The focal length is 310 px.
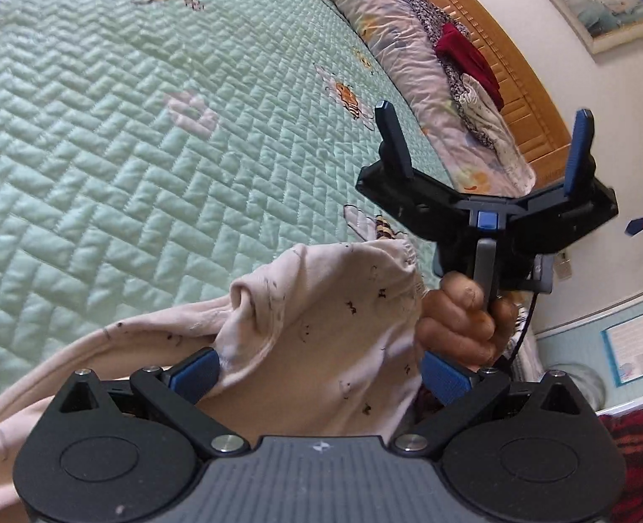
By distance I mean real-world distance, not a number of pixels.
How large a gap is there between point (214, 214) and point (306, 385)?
0.128 meters

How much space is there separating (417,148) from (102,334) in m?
0.664

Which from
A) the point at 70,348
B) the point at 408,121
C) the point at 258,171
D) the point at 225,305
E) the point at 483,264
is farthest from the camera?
the point at 408,121

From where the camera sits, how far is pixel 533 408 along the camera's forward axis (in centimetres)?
6.2

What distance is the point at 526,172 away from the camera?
0.843m

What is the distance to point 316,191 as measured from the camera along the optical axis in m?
0.292

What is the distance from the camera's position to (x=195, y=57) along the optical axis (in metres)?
0.239

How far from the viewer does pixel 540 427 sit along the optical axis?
0.174 ft

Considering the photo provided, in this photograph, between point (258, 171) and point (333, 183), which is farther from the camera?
point (333, 183)

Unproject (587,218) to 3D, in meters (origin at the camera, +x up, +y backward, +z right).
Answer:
(0.031, -0.149, 0.175)

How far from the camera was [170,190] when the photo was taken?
0.586 ft

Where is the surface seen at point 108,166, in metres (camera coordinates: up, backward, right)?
(0.058, -0.149, -0.126)

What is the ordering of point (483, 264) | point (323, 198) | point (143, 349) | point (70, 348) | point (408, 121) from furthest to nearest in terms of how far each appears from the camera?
point (408, 121)
point (323, 198)
point (483, 264)
point (143, 349)
point (70, 348)

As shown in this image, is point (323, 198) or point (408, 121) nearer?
point (323, 198)

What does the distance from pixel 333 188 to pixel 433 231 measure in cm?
12.3

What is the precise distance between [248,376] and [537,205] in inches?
8.36

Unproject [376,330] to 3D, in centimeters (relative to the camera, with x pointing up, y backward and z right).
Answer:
(-5.9, -26.1, 4.7)

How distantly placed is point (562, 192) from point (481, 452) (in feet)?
0.606

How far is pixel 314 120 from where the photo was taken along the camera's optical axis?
347 millimetres

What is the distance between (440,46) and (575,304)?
1421 mm

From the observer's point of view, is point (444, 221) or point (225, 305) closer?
point (225, 305)

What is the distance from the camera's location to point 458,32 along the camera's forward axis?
28.58 inches

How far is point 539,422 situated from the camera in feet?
0.179
